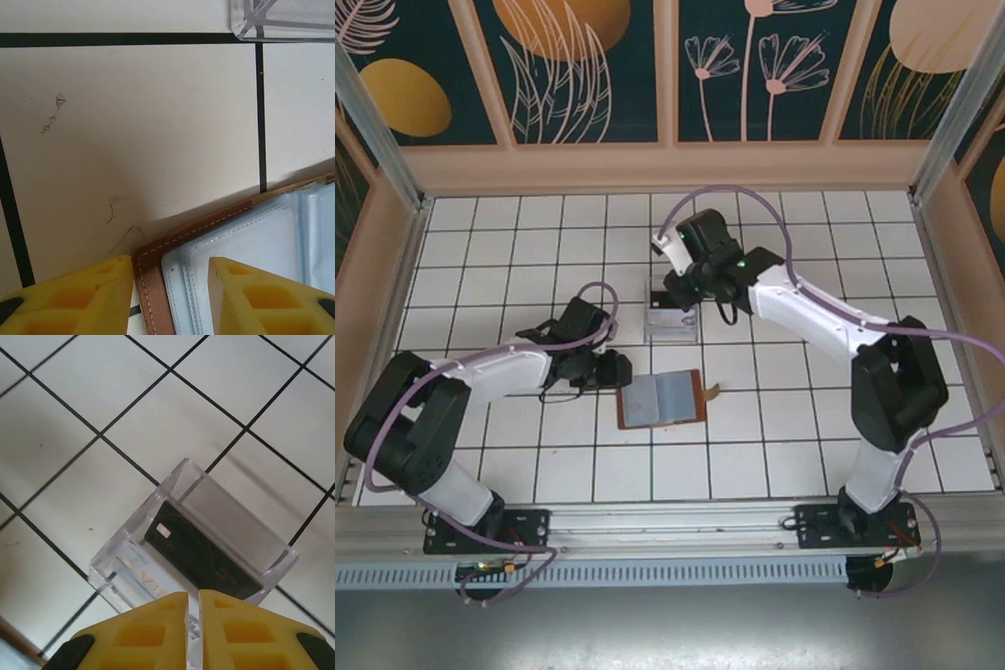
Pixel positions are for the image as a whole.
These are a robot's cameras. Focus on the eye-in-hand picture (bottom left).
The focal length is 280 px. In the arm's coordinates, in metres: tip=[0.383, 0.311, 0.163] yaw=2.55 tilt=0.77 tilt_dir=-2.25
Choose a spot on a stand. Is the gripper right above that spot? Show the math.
Stand: at (238, 519)
Where the gripper would land: (179, 596)
Error right in the picture ≈ 0.053 m
Error up in the picture ≈ 0.065 m
Picture right, in the arm's axes = (cos(yaw), sin(yaw)) = (cos(2.55), sin(2.55)) = (-0.830, 0.558)
Picture up, in the arm's axes = (-sin(yaw), cos(yaw)) = (-0.558, -0.830)
Move = error right · picture right + error up · picture up = 0.053 · (-0.830, 0.558) + 0.065 · (-0.558, -0.830) = (-0.080, -0.024) m
New position = tip + move = (0.383, 0.311) + (-0.080, -0.024) = (0.303, 0.287) m
Length of the move = √((-0.080)² + (-0.024)²) = 0.084 m
Lined up (within 0.02 m)? 0.084 ≥ 0.02, so no
